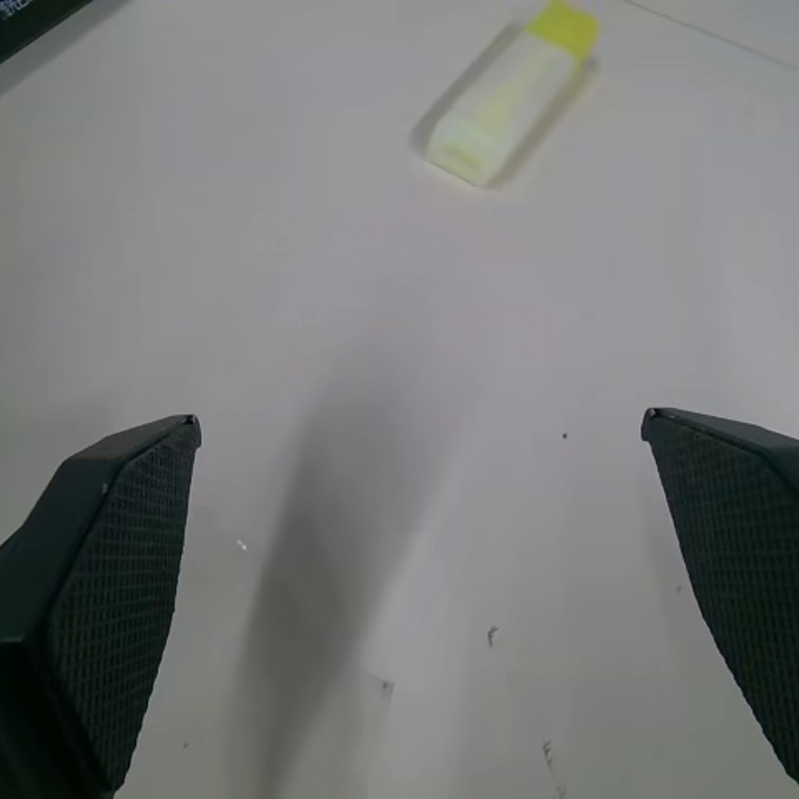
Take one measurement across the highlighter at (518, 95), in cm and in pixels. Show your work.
Physical span ≈ 2.6 cm
Opposite edges: (485, 67), (543, 116)
Apparent span = √((543 - 485)² + (116 - 67)²) = 76 px
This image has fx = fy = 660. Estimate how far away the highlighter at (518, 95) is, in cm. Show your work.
Depth = focal length · physical span / apparent span = 660 · 2.6 / 76 = 22.6 cm
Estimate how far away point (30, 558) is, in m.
0.061
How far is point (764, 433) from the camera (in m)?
0.081
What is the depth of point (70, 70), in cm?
20.1
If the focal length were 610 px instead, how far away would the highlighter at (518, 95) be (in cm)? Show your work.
Depth = focal length · physical span / apparent span = 610 · 2.6 / 76 = 20.9 cm
